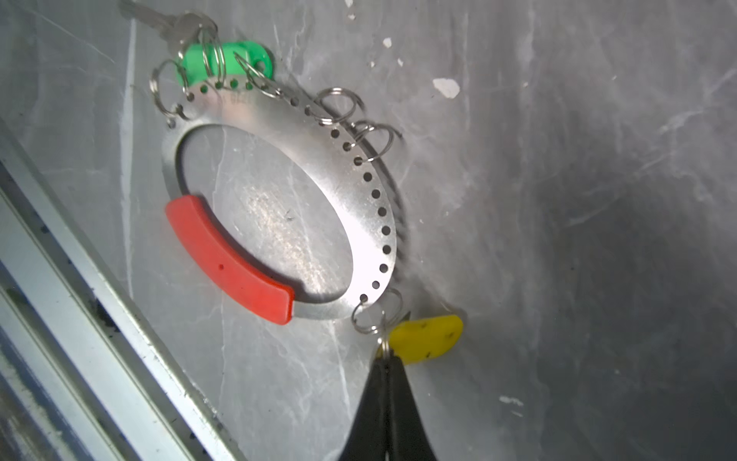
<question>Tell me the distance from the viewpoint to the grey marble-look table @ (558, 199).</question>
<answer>4.9 inches</answer>
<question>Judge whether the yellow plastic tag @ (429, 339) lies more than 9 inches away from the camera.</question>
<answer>No</answer>
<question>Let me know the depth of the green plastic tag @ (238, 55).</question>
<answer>4.9 inches</answer>
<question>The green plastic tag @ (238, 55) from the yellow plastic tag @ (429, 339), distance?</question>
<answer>6.1 inches</answer>
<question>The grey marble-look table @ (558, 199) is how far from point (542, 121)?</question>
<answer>1.4 inches</answer>
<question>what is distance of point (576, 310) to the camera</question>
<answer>4.9 inches</answer>
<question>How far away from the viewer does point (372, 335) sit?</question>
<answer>5.1 inches</answer>
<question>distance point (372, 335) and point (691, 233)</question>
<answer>6.3 inches</answer>
